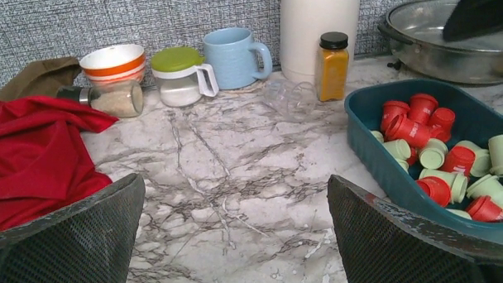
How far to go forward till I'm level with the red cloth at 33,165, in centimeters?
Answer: 13
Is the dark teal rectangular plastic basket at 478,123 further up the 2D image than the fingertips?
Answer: yes
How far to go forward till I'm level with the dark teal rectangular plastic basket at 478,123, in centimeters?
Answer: 20
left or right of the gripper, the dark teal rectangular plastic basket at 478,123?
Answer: right
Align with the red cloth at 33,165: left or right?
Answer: left
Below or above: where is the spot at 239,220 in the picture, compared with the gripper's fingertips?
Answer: below
